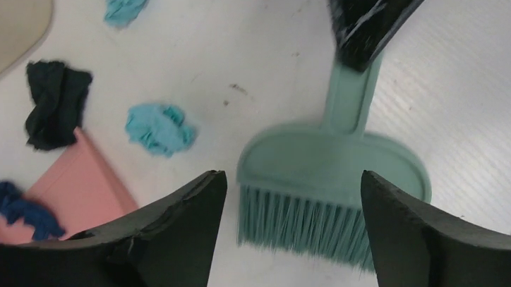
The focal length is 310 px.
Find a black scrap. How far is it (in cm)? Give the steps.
Position in the image: (57, 102)
Opposite edges: (57, 148), (59, 60)
Apparent size = sqrt((59 - 57)**2 + (148 - 60)**2) = 88 px
Real size ~ 8.1 cm
Distance = focal length * real size / apparent size = 310 * 8.1 / 88 = 28.5 cm
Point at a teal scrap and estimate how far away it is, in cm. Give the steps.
Position in the image: (159, 128)
Opposite edges: (157, 155), (164, 104)
Apparent size = sqrt((164 - 157)**2 + (155 - 104)**2) = 51 px
Real size ~ 4.4 cm
Distance = focal length * real size / apparent size = 310 * 4.4 / 51 = 26.7 cm
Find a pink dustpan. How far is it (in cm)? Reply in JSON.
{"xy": [83, 180], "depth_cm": 28.8}
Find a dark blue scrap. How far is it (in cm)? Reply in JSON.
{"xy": [20, 208], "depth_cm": 28.6}
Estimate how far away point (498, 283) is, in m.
0.053
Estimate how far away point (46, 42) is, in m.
0.287
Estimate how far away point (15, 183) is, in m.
0.302
